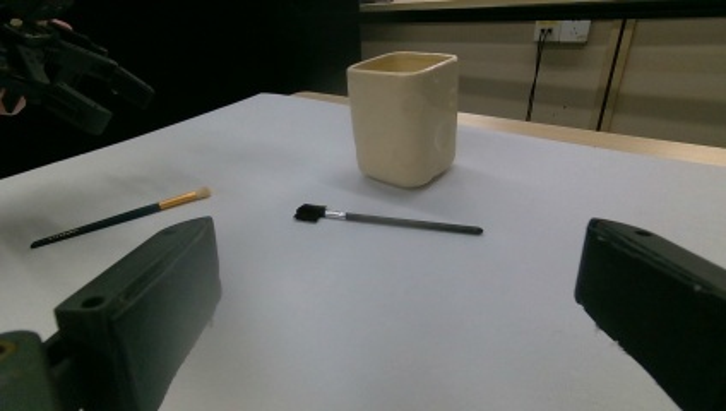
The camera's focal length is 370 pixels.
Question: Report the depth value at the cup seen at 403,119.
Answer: 12.4 inches

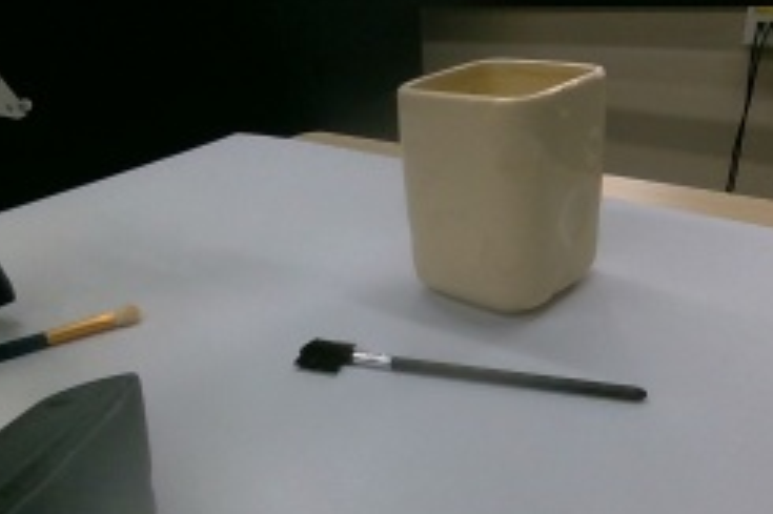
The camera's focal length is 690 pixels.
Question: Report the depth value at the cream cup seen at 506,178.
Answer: 12.2 inches

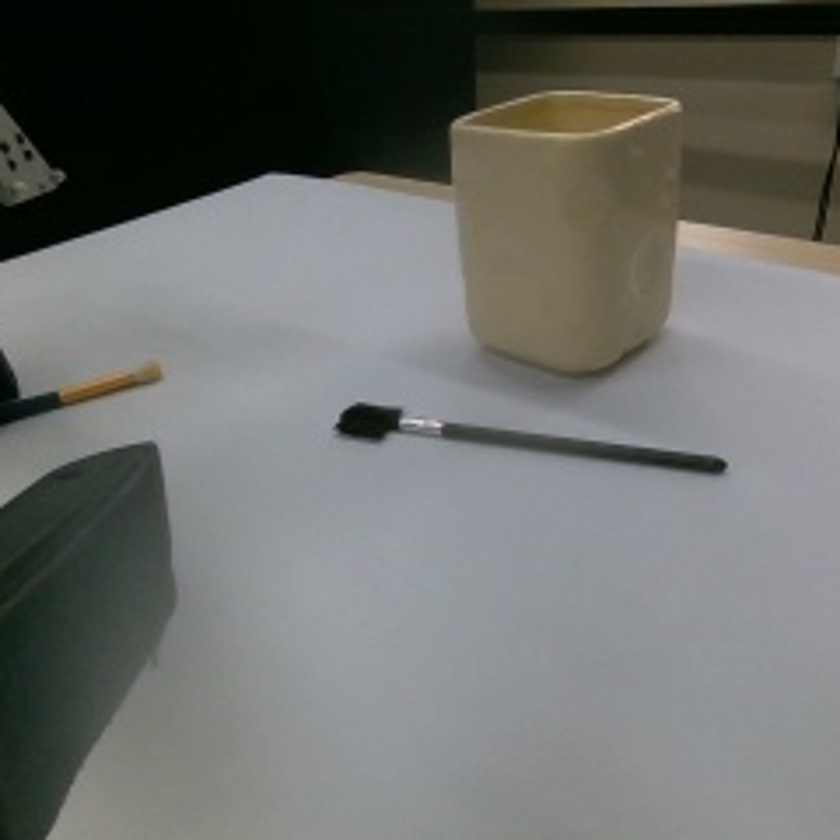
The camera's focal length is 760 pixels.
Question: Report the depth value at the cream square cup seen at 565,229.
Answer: 12.2 inches

